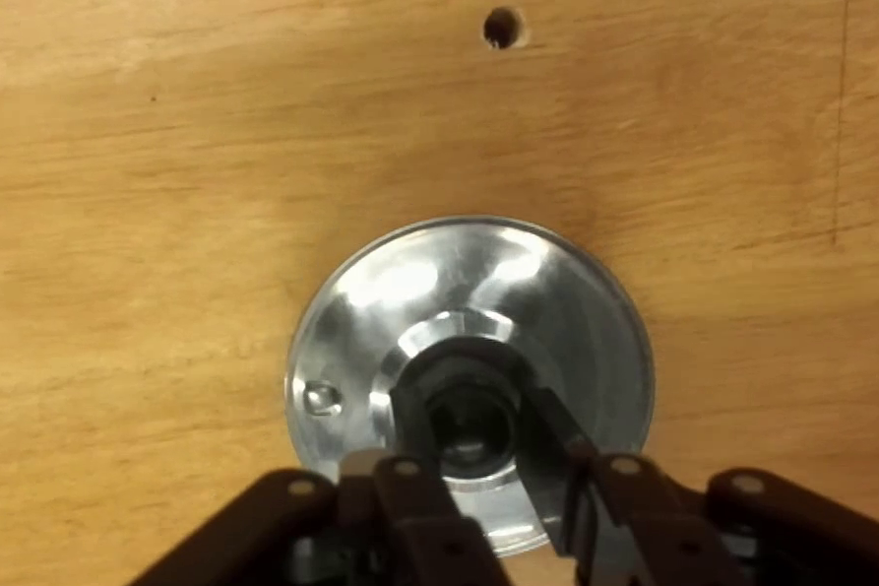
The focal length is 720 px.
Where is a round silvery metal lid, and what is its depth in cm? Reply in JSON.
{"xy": [466, 277], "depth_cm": 18.3}
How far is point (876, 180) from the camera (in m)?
0.18
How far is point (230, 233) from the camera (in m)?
0.20
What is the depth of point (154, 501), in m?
0.23
